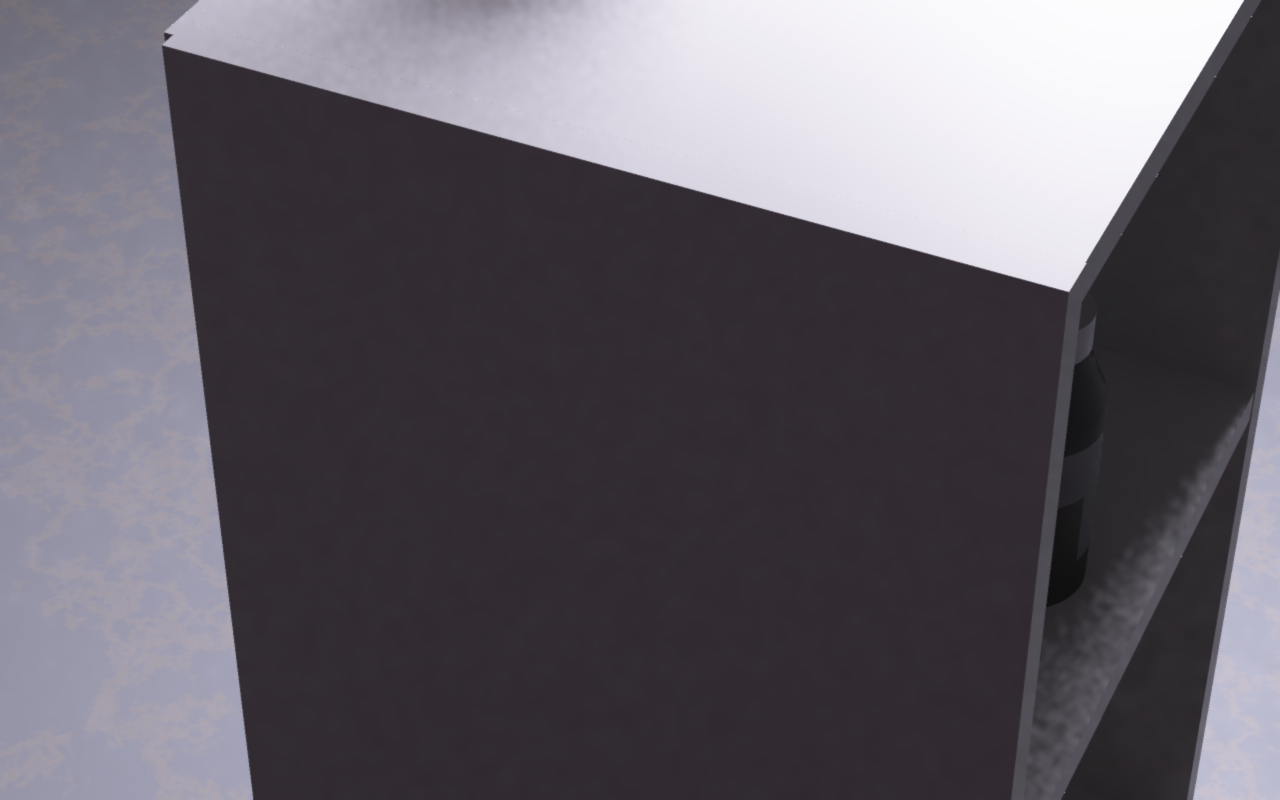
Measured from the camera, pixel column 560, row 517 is 826 millimetres away.
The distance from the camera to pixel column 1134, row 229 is 1003 millimetres.
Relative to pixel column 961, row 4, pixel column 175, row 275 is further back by 1019 millimetres.
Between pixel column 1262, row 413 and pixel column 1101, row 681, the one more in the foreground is pixel column 1101, row 681.
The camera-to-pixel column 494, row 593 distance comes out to 858 millimetres.
